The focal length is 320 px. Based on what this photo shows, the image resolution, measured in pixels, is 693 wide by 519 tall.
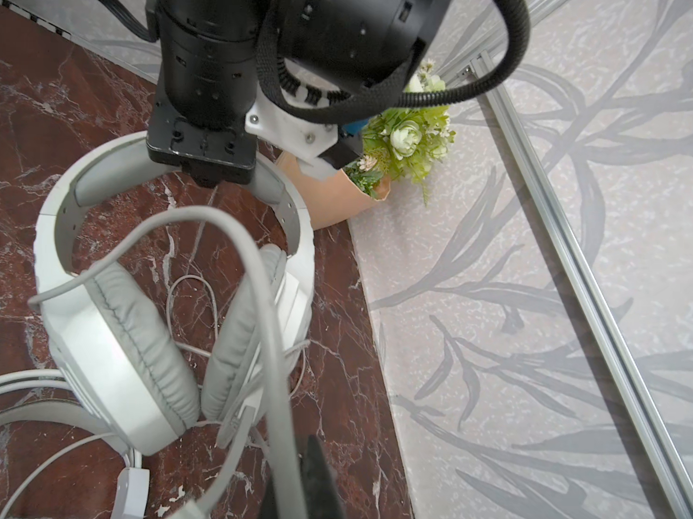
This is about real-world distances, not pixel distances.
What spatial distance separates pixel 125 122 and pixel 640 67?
2.634 feet

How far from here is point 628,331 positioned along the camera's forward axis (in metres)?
0.548

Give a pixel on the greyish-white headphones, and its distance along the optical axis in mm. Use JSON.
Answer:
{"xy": [128, 334], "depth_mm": 148}

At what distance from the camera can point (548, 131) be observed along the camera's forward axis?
2.130 feet

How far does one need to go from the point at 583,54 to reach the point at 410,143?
13.80 inches

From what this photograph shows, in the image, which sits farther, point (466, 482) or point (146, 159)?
point (466, 482)

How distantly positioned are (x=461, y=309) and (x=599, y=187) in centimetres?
28.7

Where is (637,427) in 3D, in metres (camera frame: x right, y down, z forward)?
(0.383, 0.212, 0.493)

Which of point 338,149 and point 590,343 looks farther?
point 590,343

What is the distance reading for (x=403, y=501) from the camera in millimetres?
628

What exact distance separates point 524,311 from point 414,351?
0.222 meters

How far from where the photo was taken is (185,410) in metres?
0.163

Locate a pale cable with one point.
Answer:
(246, 256)

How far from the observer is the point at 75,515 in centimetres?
25.6

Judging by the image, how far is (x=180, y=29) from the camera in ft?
0.470

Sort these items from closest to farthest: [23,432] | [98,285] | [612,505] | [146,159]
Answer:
[98,285] → [146,159] → [23,432] → [612,505]

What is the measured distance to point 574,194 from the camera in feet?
2.013

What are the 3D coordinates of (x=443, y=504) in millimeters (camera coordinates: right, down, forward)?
(183, 450, 652)

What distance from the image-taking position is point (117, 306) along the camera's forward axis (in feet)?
0.490
